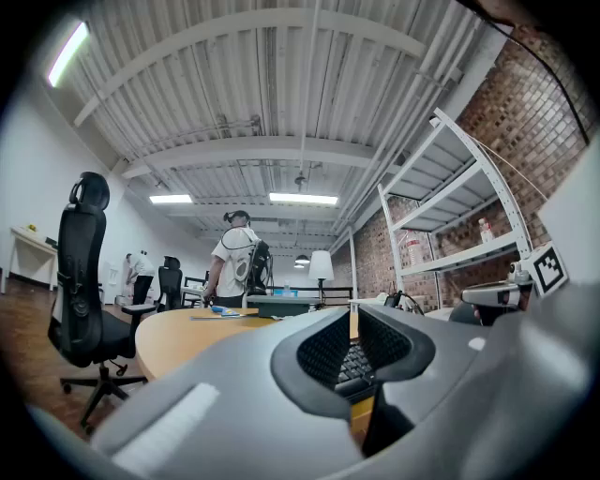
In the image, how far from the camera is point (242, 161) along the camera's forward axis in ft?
7.27

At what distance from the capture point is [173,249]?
10.999 ft

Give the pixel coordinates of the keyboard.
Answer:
(354, 365)

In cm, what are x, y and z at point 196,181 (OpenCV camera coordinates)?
(-226.0, -123.2, 250.1)

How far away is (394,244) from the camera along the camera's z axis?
3.448 ft

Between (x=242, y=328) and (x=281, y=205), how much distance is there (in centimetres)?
333.3

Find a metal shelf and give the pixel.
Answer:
(458, 197)

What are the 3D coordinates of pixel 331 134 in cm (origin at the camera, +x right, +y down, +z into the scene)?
(44.0, -156.2, 181.4)

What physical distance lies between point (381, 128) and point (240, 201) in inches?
128.18

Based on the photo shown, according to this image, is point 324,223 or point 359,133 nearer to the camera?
point 359,133

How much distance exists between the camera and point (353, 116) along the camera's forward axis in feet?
4.99

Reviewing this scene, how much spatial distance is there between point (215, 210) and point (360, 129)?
3.63 meters

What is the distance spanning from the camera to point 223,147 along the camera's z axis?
65.31 inches

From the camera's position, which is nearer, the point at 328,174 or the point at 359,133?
the point at 359,133

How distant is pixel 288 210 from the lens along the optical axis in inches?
140.13

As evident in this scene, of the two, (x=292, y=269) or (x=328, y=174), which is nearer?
(x=328, y=174)

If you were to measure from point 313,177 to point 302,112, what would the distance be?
127.8 cm

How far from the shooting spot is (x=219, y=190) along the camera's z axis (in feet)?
9.46

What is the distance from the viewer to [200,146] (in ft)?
5.40
